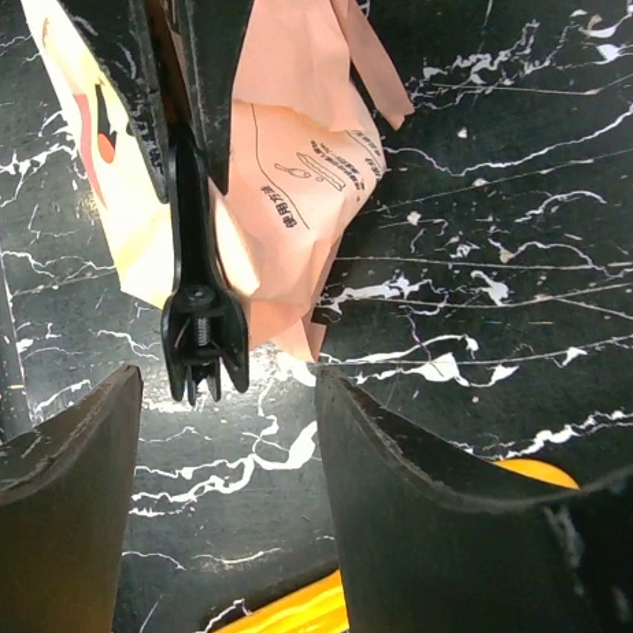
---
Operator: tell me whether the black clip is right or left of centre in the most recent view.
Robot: Left
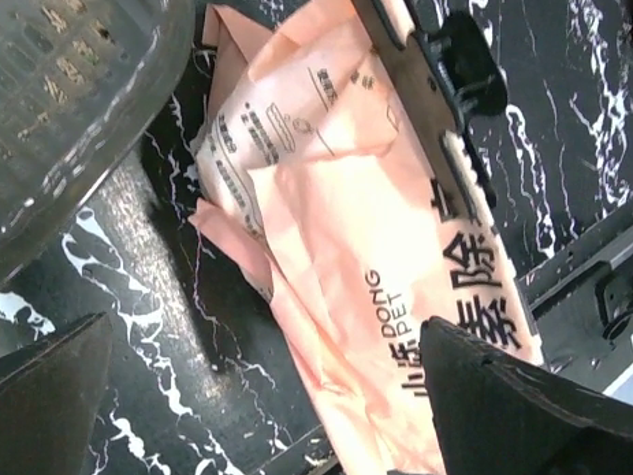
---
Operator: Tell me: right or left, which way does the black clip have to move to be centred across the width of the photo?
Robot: Left
